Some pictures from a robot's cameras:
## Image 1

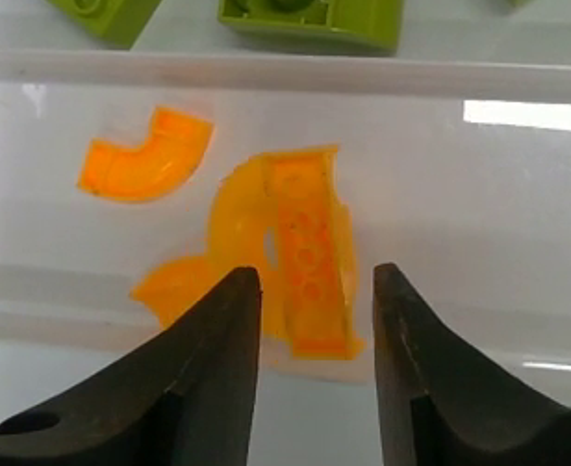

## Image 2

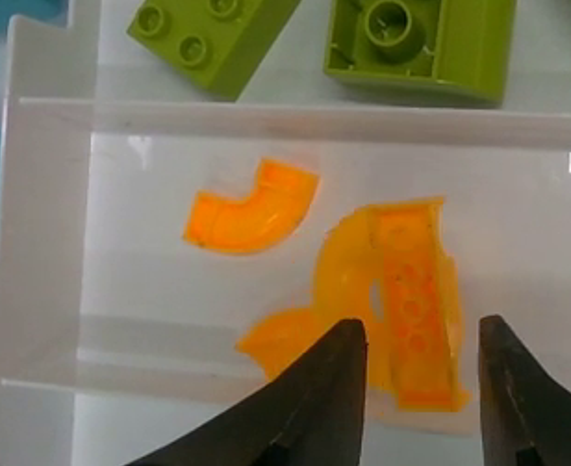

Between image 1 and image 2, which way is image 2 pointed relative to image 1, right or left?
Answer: Left.
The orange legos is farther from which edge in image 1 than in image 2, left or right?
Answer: Right.
